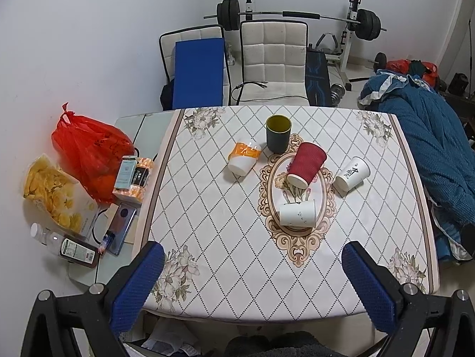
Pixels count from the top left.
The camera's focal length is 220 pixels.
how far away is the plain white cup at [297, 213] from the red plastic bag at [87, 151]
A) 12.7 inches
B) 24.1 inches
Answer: B
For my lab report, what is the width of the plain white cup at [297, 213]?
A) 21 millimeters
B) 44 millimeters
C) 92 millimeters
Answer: C
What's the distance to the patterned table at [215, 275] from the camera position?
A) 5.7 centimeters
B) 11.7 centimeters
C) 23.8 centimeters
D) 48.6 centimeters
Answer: D
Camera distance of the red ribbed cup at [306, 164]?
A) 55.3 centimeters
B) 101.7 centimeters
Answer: A
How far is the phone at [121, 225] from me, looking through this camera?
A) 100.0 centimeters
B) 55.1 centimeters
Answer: B
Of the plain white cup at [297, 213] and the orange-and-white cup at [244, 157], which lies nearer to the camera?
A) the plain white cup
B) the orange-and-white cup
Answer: A
